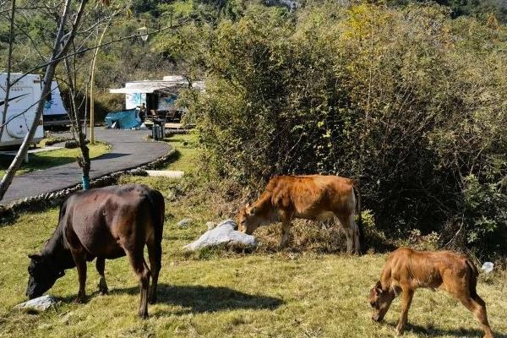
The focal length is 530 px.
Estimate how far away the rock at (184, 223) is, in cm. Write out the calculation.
Endpoints: (176, 225), (191, 220)
True size ~ 34.5 cm
Size in pixels = sqrt((191 - 176)**2 + (225 - 220)**2) = 16 px
Distance from the camera = focal length * true size / size in pixels = 530 * 34.5 / 16 = 1142.8 cm
